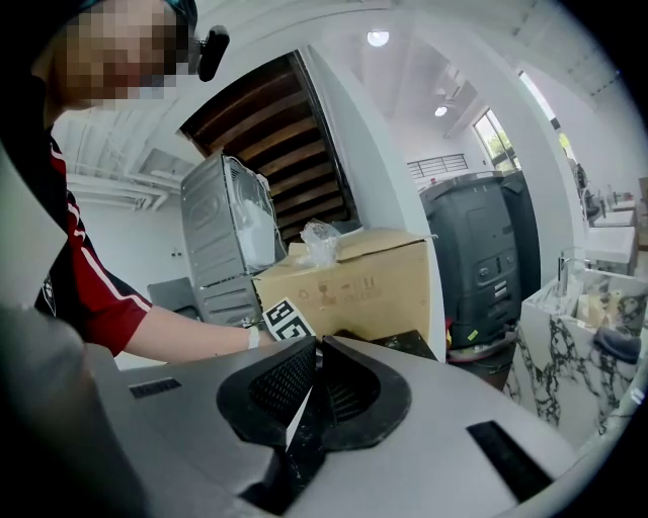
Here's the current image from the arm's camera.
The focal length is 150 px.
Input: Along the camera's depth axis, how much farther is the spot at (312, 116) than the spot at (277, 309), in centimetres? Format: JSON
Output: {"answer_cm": 95.3}
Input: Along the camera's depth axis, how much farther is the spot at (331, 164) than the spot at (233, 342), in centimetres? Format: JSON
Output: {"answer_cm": 139.2}
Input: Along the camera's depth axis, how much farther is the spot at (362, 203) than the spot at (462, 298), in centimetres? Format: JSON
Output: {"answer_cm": 89.3}
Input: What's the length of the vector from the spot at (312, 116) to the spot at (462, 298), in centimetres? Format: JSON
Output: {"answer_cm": 195.4}
